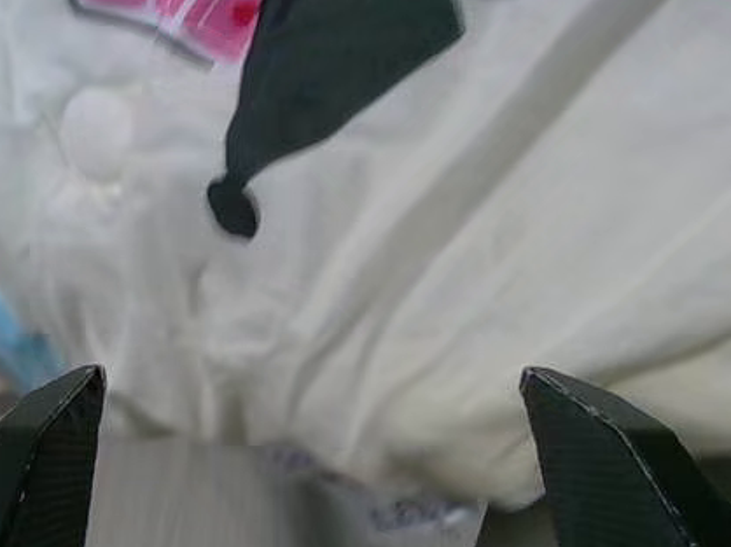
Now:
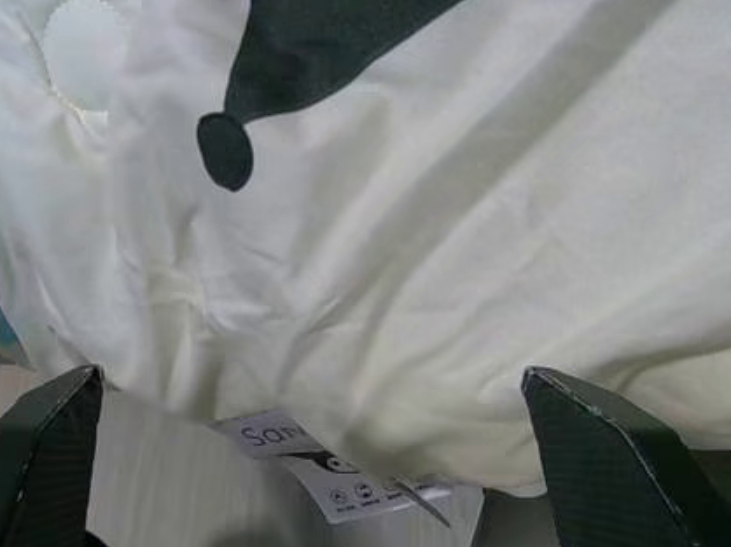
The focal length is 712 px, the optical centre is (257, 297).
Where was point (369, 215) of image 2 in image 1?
[357, 255]
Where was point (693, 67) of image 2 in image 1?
[626, 112]
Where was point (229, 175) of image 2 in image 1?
[232, 225]
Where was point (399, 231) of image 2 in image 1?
[384, 267]
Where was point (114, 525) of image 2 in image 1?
out of view
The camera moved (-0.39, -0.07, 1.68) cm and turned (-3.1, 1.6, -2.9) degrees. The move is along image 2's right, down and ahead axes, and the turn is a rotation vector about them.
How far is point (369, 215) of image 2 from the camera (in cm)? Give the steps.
Same point in image 1: (357, 255)
Lens distortion: small
Without the rotation = (357, 255) rotated by (3.1, -1.6, 2.9) degrees = (340, 221)
Shift in x = 340 - 369 = -29 px
Pixels from centre = 340 - 257 = 83 px
Depth = (focal length · move right - pixels from centre · move ahead) / shift = (712 · (-0.39) - 83 · 1.68) / (-29) = (-277.68 - 139.44) / (-29) = -417.12 / (-29) = 14.4 cm
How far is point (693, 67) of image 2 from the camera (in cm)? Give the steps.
Same point in image 1: (626, 112)
Lens distortion: small
Without the rotation = (626, 112) rotated by (3.1, -1.6, 2.9) degrees = (616, 92)
Shift in x = 616 - 693 = -77 px
Pixels from centre = 616 - 257 = 359 px
Depth = (focal length · move right - pixels from centre · move ahead) / shift = (712 · (-0.39) - 359 · 1.68) / (-77) = (-277.68 - 603.12) / (-77) = -880.8 / (-77) = 11.4 cm
